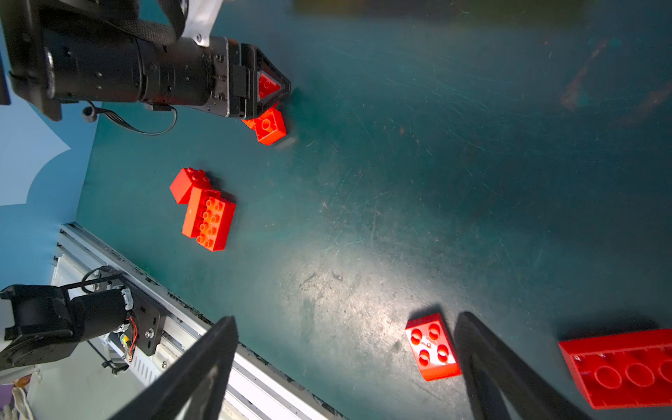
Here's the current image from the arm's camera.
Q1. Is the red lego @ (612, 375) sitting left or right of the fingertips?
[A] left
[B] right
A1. B

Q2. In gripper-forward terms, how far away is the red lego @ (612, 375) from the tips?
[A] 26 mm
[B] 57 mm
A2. A

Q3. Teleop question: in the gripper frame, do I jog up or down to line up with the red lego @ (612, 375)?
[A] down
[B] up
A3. A

